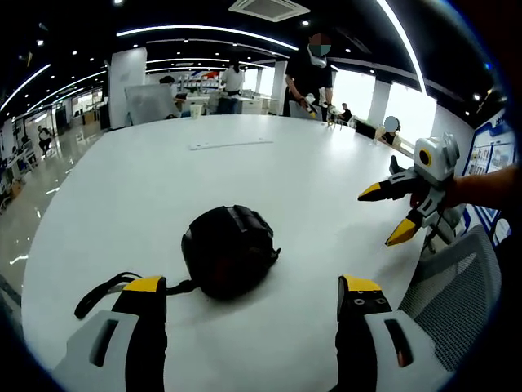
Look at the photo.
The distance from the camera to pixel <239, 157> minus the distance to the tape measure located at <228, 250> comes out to 0.4 m.
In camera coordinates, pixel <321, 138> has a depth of 0.9 m.
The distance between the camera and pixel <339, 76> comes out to 4.4 m.
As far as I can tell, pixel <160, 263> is 0.2 m from the camera.
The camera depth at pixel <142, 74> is 2.8 m.
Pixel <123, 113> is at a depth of 2.9 m.
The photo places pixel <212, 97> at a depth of 2.7 m.
